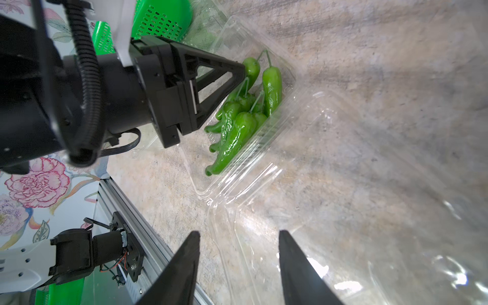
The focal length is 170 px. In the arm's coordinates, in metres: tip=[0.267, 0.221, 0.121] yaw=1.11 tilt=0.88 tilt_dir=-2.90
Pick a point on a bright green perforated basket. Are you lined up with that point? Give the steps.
Bright green perforated basket: at (161, 17)
Where the gripper would land if lowered vertically: (303, 212)
Error right in the picture ≈ -0.204 m
Error up in the picture ≈ 0.289 m
Picture right, in the arm's axes = (cos(yaw), sin(yaw)) = (cos(1.11), sin(1.11)) = (0.445, 0.896)
Picture up, in the arm's axes = (-sin(yaw), cos(yaw)) = (-0.896, 0.445)
Move = error right × picture right + error up × picture up = -0.204 × (0.445, 0.896) + 0.289 × (-0.896, 0.445) = (-0.350, -0.054) m
Goal = tip + move = (0.267, 0.221) + (-0.350, -0.054) = (-0.083, 0.167) m
Distance to move = √((-0.350)² + (-0.054)²) = 0.354 m
Lined up (within 0.02 m)? 0.354 ≥ 0.02, so no
